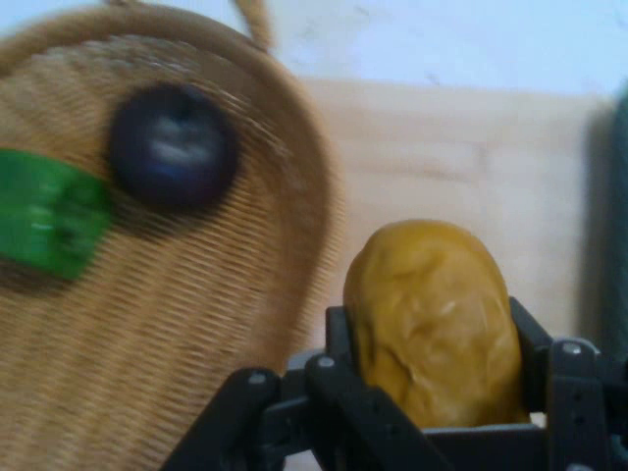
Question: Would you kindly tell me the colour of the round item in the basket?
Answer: The round item in the basket is dark purple, almost black.

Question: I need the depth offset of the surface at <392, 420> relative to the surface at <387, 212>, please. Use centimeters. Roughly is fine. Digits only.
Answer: -27

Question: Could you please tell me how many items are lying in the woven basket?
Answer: Two items

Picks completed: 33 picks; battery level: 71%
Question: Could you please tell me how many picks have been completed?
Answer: 33 picks have been completed.

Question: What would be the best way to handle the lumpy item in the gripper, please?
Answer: Hold it gently, without squeezing hard

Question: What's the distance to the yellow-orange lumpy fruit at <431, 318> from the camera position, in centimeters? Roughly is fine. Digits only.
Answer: 15

